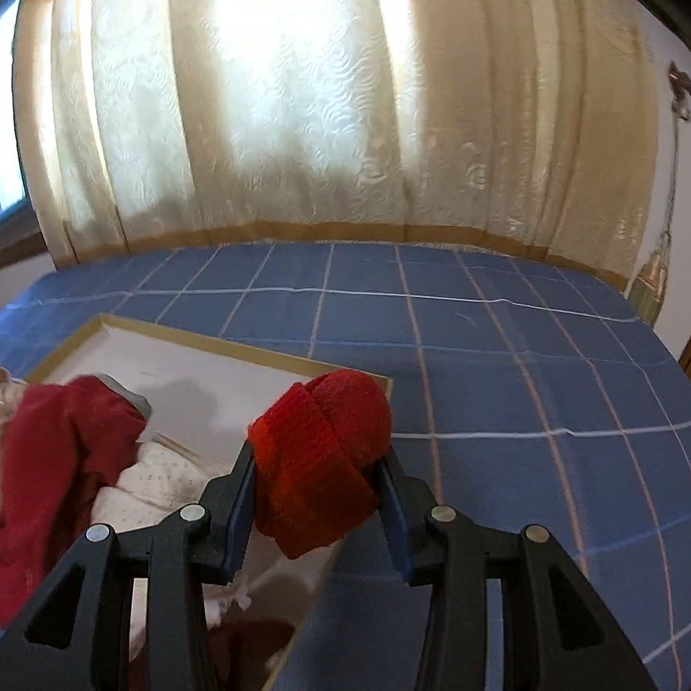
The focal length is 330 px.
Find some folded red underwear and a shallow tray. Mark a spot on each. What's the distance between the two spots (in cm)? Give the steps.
Folded red underwear: pixel (319, 457), depth ≈ 9.0 cm
Shallow tray: pixel (183, 337), depth ≈ 26.4 cm
Difference across the image ≈ 12.4 cm
Depth difference = 26.4 - 9.0 = 17.4 cm
Straight-line distance = √(difference across the image² + depth difference²) = √(12.4² + 17.4²) = 21.4 cm
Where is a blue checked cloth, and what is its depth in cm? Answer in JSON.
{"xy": [524, 372], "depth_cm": 23.3}
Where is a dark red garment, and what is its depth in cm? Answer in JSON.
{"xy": [61, 479], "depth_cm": 10.5}
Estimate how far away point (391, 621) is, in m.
0.115
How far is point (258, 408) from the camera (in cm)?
21.1
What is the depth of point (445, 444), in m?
0.192
